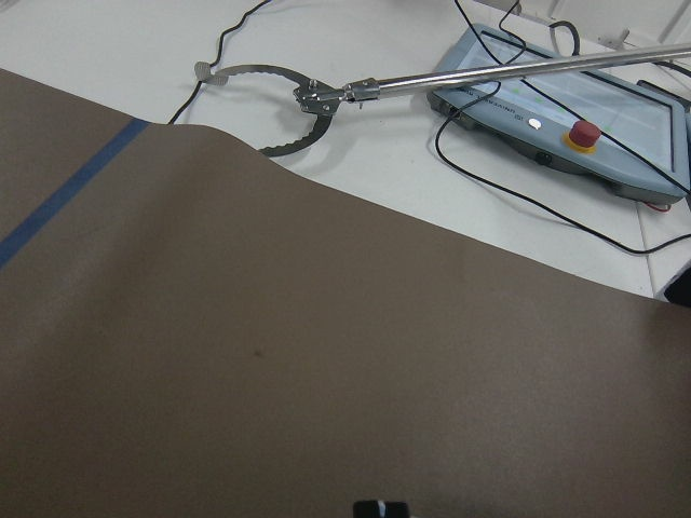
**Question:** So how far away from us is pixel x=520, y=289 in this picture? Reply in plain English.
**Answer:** From where the picture was taken, pixel x=520, y=289 is about 0.271 meters away.

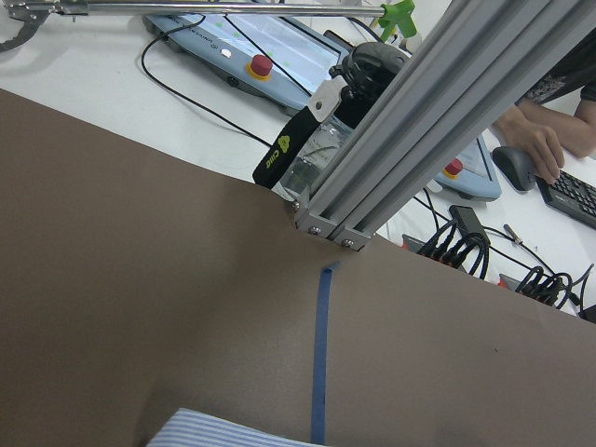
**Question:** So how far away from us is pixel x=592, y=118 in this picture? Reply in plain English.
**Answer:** From where the picture was taken, pixel x=592, y=118 is about 1.111 meters away.

